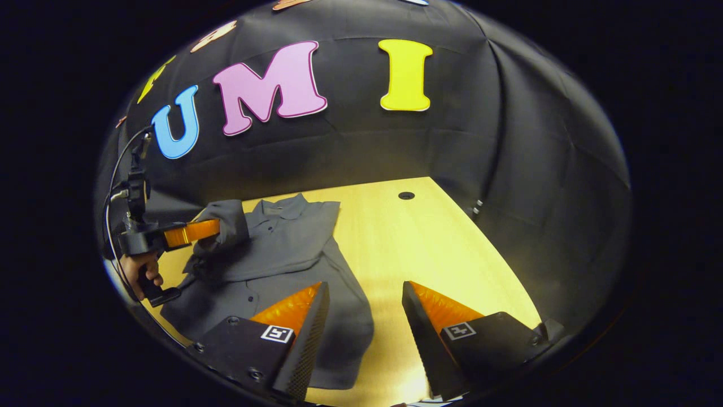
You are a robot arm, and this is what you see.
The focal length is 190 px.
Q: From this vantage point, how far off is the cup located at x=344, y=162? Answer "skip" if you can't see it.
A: skip
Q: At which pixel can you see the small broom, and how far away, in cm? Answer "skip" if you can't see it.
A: skip
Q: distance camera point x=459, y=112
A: about 46.9 cm
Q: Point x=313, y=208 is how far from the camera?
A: about 54.0 cm
